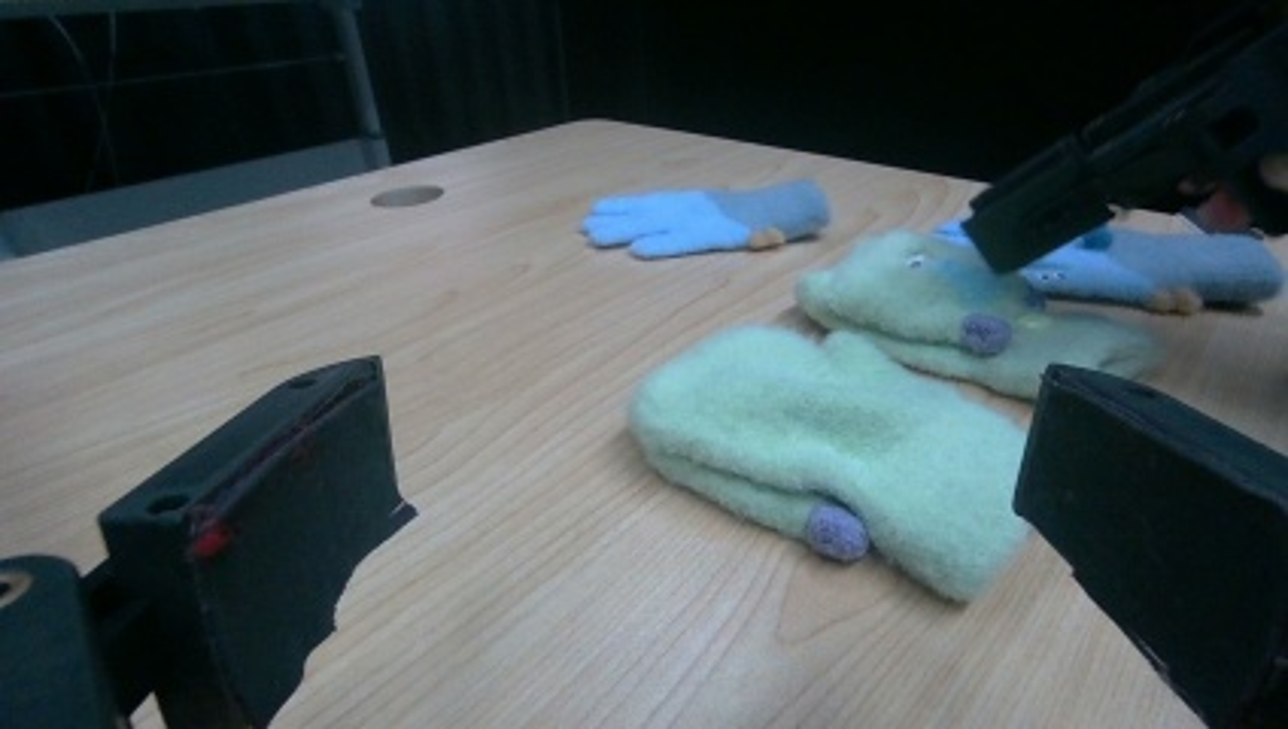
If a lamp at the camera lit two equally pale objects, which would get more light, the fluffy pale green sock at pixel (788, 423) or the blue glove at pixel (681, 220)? the fluffy pale green sock
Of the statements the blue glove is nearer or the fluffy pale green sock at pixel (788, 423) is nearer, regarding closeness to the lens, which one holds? the fluffy pale green sock is nearer
